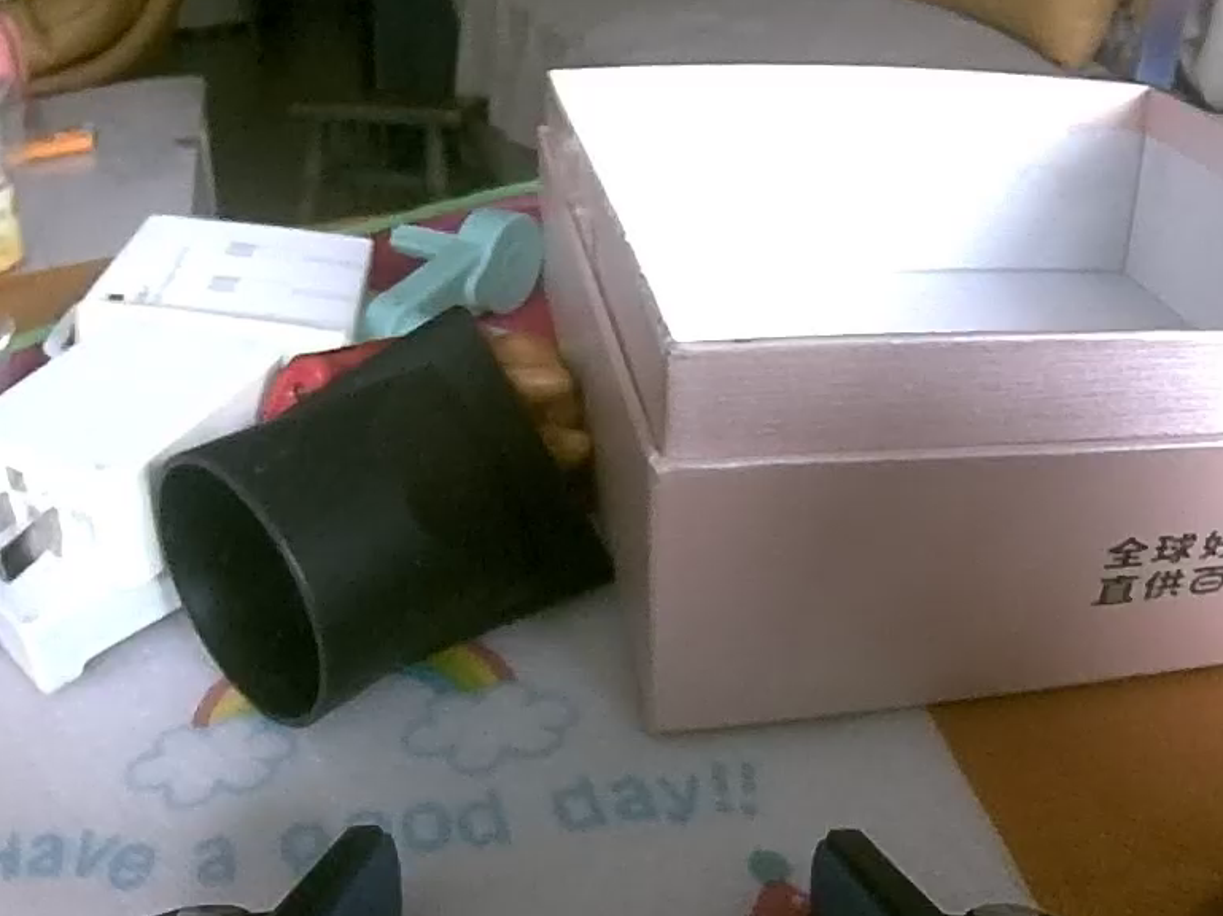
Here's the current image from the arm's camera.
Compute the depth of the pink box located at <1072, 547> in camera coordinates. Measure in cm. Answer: about 19.2 cm
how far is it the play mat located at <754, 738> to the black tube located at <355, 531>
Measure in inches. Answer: about 2.9 in
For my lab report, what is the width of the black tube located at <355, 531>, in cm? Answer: about 4.9 cm
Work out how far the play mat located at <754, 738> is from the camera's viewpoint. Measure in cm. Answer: about 19.9 cm
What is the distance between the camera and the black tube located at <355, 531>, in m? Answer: about 0.185 m
